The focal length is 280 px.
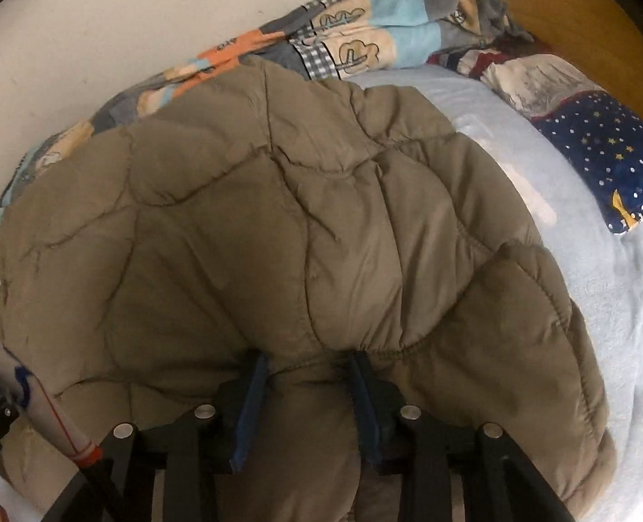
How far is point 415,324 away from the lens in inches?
4.86

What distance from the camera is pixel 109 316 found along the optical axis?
11.6cm

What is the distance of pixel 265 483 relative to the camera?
0.081 meters

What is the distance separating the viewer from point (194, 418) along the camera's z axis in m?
0.063

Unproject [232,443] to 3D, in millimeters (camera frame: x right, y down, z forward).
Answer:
(-23, 48, 59)

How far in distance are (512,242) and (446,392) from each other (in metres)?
0.089

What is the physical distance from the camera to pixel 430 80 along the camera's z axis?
0.441 meters

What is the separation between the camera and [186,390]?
105 millimetres

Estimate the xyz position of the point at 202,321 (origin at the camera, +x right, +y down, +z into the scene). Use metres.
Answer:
(-0.055, 0.027, 0.117)

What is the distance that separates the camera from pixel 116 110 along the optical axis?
42.6 centimetres

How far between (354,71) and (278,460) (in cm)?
57.7

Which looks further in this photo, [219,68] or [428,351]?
[219,68]

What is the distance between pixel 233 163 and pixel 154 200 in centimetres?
5.2

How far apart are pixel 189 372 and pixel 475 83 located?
65.4 cm

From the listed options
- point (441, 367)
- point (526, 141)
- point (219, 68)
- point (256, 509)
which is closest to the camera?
point (256, 509)

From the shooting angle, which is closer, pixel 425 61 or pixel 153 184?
pixel 153 184

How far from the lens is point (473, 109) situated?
34.6 cm

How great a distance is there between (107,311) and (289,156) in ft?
0.441

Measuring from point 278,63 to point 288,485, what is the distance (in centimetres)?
56.5

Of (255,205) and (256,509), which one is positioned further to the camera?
(255,205)

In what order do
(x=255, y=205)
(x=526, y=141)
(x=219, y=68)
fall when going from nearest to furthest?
(x=255, y=205), (x=526, y=141), (x=219, y=68)

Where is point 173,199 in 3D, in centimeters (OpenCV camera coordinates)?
(-8.3, -3.7, 14.0)

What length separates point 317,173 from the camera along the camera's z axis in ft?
0.492
